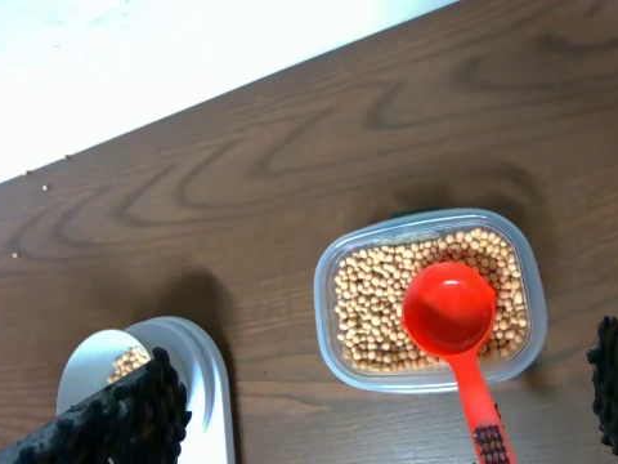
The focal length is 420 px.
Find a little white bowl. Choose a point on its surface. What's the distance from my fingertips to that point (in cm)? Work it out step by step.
Where the fingertips would meet: at (372, 383), depth ≈ 9.5 cm
Little white bowl: at (89, 367), depth ≈ 38.7 cm
Forward = object depth - fingertip depth = 38.7 - 9.5 = 29.2 cm
Right of the fingertips ≈ -26.5 cm
Down from the fingertips ≈ 9.5 cm
Distance = √(forward² + right² + down²) = √(29.2² + (-26.5)² + 9.5²) = 40.6 cm
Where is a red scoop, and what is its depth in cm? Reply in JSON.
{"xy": [449, 295], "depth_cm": 30.2}
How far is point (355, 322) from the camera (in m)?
0.319
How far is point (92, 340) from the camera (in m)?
0.373
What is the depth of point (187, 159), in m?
0.483
